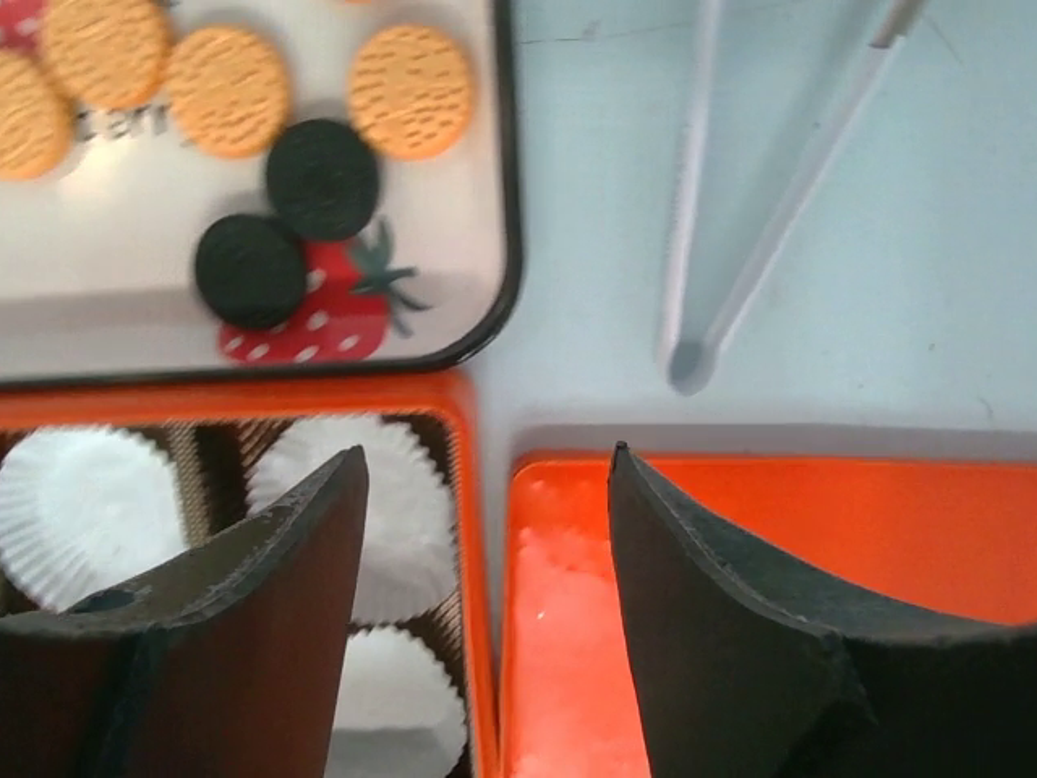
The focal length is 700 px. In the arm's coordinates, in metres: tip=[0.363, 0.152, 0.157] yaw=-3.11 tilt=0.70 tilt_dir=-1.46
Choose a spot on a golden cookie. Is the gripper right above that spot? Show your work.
Golden cookie: at (409, 73)
Spot straight below the gripper: (512, 361)
Offset right in the picture ~ -0.039 m
Offset up in the picture ~ 0.109 m
Picture right, in the arm's axes = (cos(yaw), sin(yaw)) = (cos(-3.11), sin(-3.11)) = (-1.000, -0.032)
Picture up, in the arm's axes = (-sin(yaw), cos(yaw)) = (0.032, -1.000)
Move = offset right * picture right + offset up * picture up = -0.039 * (-1.000, -0.032) + 0.109 * (0.032, -1.000) = (0.042, -0.108) m
Goal = tip + move = (0.363, 0.152) + (0.042, -0.108) = (0.405, 0.044) m
Distance to move = sqrt(0.042**2 + (-0.108)**2) = 0.116 m
Lined up (within 0.02 m)? 0.116 >= 0.02, so no
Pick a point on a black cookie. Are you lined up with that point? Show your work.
Black cookie: at (323, 162)
Spot straight below the gripper: (512, 361)
Offset right in the picture ~ -0.072 m
Offset up in the picture ~ 0.078 m
Picture right, in the arm's axes = (cos(yaw), sin(yaw)) = (cos(-3.11), sin(-3.11)) = (-1.000, -0.032)
Picture up, in the arm's axes = (-sin(yaw), cos(yaw)) = (0.032, -1.000)
Move = offset right * picture right + offset up * picture up = -0.072 * (-1.000, -0.032) + 0.078 * (0.032, -1.000) = (0.074, -0.076) m
Goal = tip + move = (0.363, 0.152) + (0.074, -0.076) = (0.437, 0.076) m
Distance to move = sqrt(0.074**2 + (-0.076)**2) = 0.106 m
Lined up (within 0.02 m)? 0.106 >= 0.02, so no
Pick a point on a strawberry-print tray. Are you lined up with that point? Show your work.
Strawberry-print tray: at (31, 290)
Spot straight below the gripper: (512, 361)
Offset right in the picture ~ -0.202 m
Offset up in the picture ~ 0.029 m
Picture right, in the arm's axes = (cos(yaw), sin(yaw)) = (cos(-3.11), sin(-3.11)) = (-1.000, -0.032)
Picture up, in the arm's axes = (-sin(yaw), cos(yaw)) = (0.032, -1.000)
Move = offset right * picture right + offset up * picture up = -0.202 * (-1.000, -0.032) + 0.029 * (0.032, -1.000) = (0.203, -0.023) m
Goal = tip + move = (0.363, 0.152) + (0.203, -0.023) = (0.566, 0.129) m
Distance to move = sqrt(0.203**2 + (-0.023)**2) = 0.204 m
Lined up (within 0.02 m)? 0.204 >= 0.02, so no
